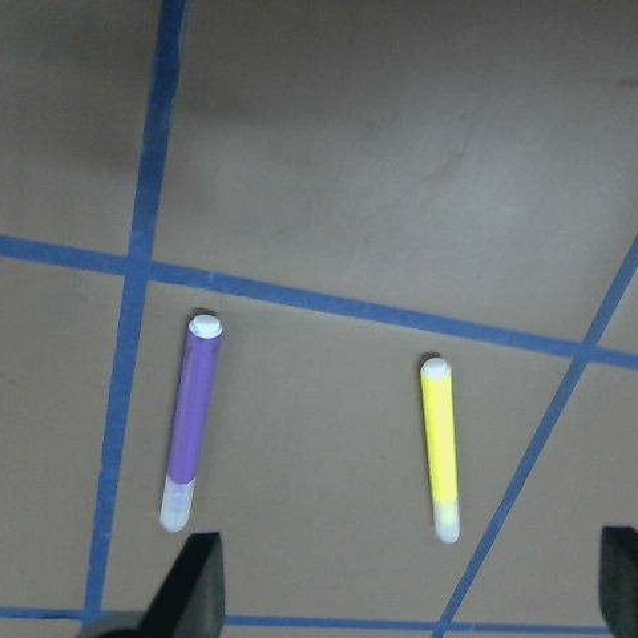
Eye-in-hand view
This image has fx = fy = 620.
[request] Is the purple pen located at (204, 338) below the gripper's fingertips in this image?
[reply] No.
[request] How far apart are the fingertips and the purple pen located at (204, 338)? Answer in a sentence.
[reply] Measured from the fingertips, the purple pen located at (204, 338) is 6 in away.
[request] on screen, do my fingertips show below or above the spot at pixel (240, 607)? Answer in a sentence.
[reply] In the photo, the fingertips are above the spot at pixel (240, 607).
